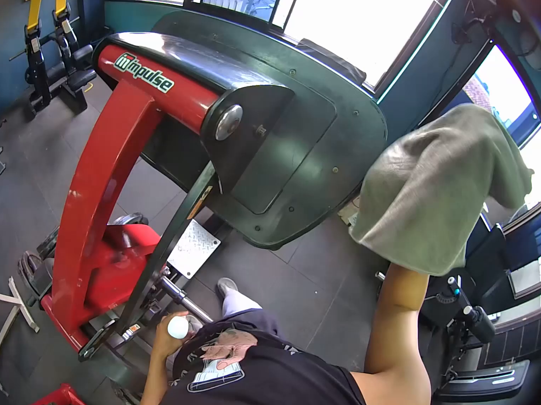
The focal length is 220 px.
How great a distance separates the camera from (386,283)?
341 millimetres

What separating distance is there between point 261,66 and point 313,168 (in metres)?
0.282

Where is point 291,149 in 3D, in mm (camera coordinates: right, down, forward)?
(53, -127, 514)

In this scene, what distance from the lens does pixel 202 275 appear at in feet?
4.533

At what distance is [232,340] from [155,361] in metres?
0.201

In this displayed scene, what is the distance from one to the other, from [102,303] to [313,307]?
1470 millimetres

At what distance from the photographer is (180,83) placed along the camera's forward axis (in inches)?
9.51

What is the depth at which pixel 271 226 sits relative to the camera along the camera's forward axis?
0.574m

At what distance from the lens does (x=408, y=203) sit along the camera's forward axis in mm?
247

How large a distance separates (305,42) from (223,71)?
131.9cm

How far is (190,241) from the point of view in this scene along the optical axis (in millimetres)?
1211

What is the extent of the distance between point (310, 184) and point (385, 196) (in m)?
0.195

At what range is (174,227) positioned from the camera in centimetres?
42.8

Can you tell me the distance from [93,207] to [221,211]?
1.175 feet

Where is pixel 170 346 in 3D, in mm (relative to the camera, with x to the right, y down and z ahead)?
(-226, 339, 387)

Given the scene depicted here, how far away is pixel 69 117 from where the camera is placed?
1483mm

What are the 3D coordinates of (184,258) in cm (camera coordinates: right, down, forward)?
(-49.4, 32.6, 117.0)

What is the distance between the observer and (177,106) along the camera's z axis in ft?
0.825
